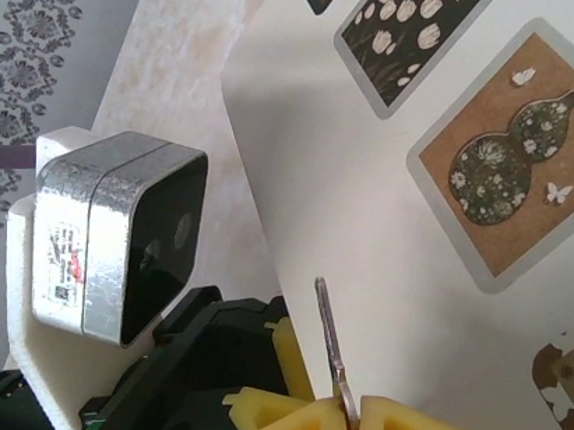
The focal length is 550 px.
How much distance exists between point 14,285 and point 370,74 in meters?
0.10

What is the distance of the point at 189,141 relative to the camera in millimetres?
416

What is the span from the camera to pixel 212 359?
0.17 meters

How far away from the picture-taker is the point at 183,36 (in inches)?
19.06

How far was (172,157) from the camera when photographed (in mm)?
140

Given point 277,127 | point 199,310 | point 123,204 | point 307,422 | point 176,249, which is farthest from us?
point 199,310

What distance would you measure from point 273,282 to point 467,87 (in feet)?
0.63

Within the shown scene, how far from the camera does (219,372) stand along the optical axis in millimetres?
174

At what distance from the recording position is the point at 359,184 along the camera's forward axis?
129 mm

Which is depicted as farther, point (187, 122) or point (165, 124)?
point (165, 124)

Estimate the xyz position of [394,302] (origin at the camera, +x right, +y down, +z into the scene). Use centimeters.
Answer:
(2.2, 1.8, 11.1)

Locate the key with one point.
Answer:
[333,349]

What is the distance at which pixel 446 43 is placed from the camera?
117 mm

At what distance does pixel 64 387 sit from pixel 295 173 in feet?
0.26

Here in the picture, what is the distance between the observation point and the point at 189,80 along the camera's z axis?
17.60 inches

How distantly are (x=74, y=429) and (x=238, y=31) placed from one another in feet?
1.04

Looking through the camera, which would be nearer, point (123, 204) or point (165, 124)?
point (123, 204)

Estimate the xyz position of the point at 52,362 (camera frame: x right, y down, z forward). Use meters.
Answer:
(-0.057, 0.036, 0.140)
